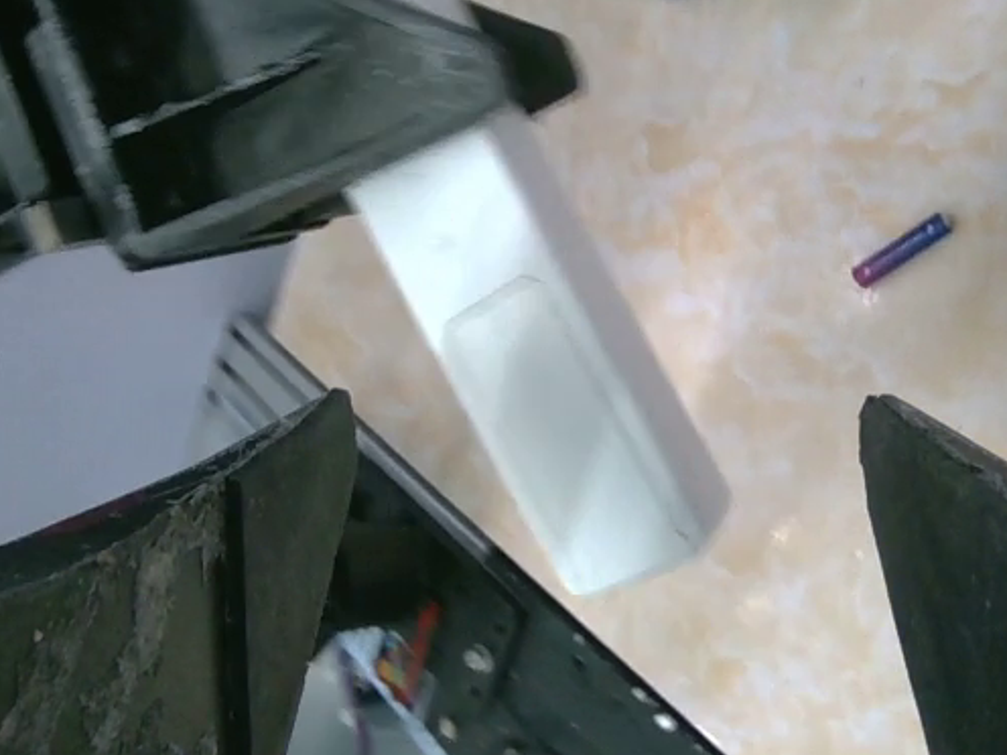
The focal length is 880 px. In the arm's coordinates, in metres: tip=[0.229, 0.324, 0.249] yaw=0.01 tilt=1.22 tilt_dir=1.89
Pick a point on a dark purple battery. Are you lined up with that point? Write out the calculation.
Dark purple battery: pixel (912, 244)
Spot straight below the gripper: (670, 420)
Gap right in the picture ≈ -0.032 m (measured in the arm's xy plane; from this camera angle, the point appears right of the landing spot)
Gap up in the picture ≈ 0.087 m
Picture right, in the arm's axes = (cos(yaw), sin(yaw)) = (cos(0.01), sin(0.01)) = (1.000, 0.010)
Picture up, in the arm's axes = (-sin(yaw), cos(yaw)) = (-0.010, 1.000)
Move = gap right × picture right + gap up × picture up = -0.032 × (1.000, 0.010) + 0.087 × (-0.010, 1.000) = (-0.033, 0.087) m
Target = tip + move = (0.229, 0.324) + (-0.033, 0.087) = (0.196, 0.411) m
Length of the move = √((-0.033)² + 0.087²) = 0.093 m
Lined up (within 0.02 m)? 0.093 ≥ 0.02, so no
